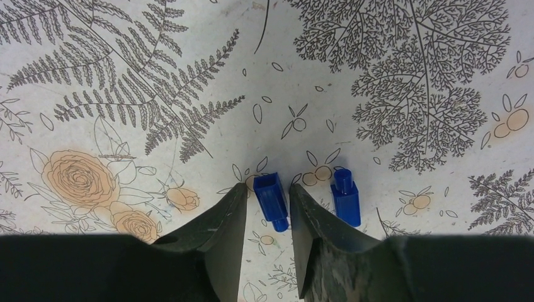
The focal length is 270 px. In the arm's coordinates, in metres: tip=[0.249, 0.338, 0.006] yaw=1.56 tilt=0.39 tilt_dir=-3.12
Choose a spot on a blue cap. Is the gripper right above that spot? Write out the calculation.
Blue cap: at (267, 185)
Spot straight below the gripper: (268, 187)
Offset right in the image ≈ 0.001 m
Offset up in the image ≈ 0.006 m
Image right, in the arm's axes = (cos(yaw), sin(yaw)) = (cos(1.56), sin(1.56)) = (0.011, 1.000)
Image up, in the arm's axes = (-sin(yaw), cos(yaw)) = (-1.000, 0.011)
Move = offset right × image right + offset up × image up = 0.001 × (0.011, 1.000) + 0.006 × (-1.000, 0.011) = (-0.006, 0.001) m
New position = tip + move = (0.249, 0.338) + (-0.006, 0.001) = (0.243, 0.339) m
Distance to move = √((-0.006)² + 0.001²) = 0.006 m
Lined up (within 0.02 m)? 0.006 < 0.02, so yes
